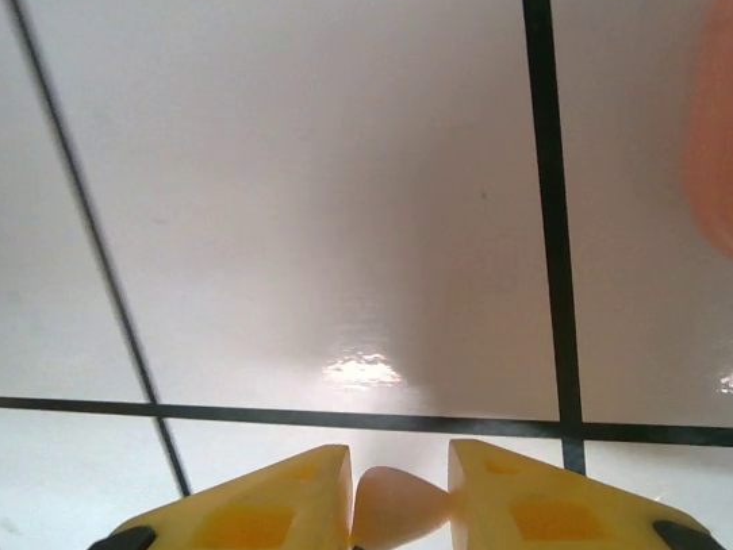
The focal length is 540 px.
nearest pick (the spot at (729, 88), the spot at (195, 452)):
The spot at (729, 88).
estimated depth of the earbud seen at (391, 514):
84mm.
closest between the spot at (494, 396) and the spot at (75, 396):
The spot at (494, 396).
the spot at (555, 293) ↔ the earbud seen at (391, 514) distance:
45mm.
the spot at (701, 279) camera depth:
81mm.
